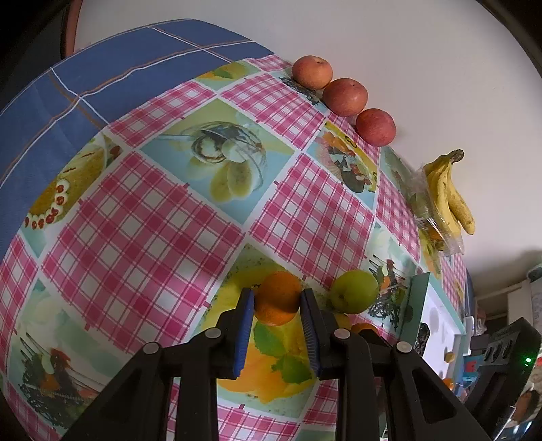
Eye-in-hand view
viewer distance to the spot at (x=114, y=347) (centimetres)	9.1
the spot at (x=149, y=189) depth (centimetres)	13.3
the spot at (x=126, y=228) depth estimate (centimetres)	11.9
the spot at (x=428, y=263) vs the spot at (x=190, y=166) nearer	spot at (x=190, y=166)
